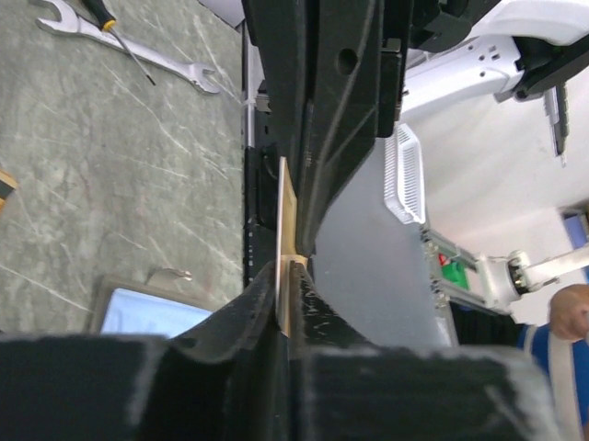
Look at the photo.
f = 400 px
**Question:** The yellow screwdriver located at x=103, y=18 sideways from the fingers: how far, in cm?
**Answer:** 21.5 cm left

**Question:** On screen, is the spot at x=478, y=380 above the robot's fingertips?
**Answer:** no

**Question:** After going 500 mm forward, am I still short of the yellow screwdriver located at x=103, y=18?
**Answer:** no

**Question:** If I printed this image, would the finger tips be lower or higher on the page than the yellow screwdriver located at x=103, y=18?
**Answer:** lower

